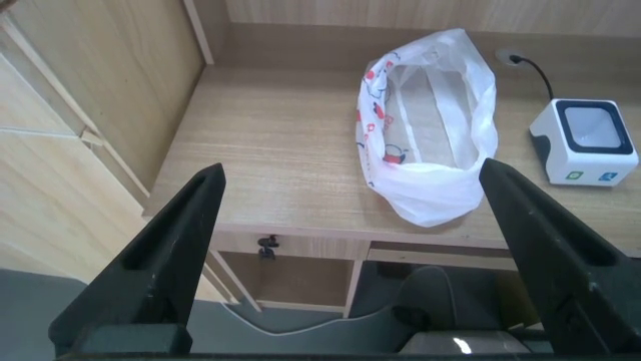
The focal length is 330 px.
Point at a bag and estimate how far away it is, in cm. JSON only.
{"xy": [431, 119], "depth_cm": 54.3}
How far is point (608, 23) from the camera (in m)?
0.663
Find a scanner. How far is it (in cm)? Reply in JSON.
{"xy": [583, 140], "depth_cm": 44.8}
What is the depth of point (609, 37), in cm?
69.1
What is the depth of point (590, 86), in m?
0.602
